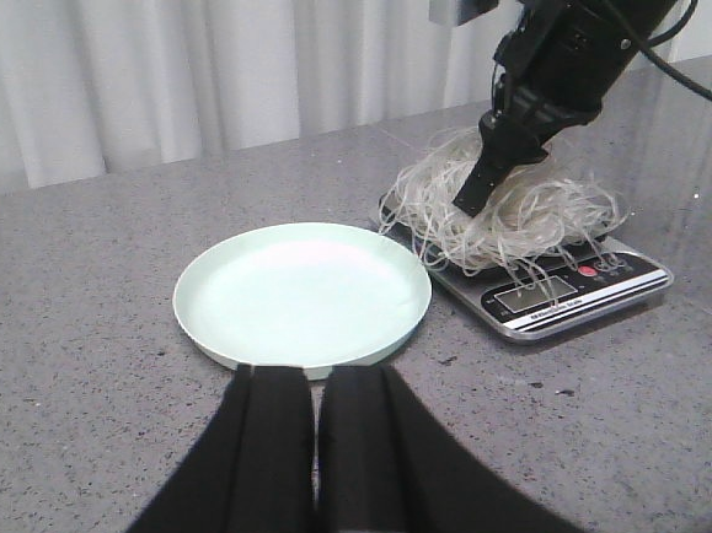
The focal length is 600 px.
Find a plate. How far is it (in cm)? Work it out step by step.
Location: (314, 297)
Endpoints: (178, 281), (424, 315)
Apparent size = √((424 - 178)² + (315 - 281)²) = 248 px
Physical size ≈ 18.4 cm
Distance from the camera = focal length × physical size / apparent size = 600 × 18.4 / 248 = 44.5 cm
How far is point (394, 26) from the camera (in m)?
0.783
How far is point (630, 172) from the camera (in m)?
0.614
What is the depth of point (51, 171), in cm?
66.9
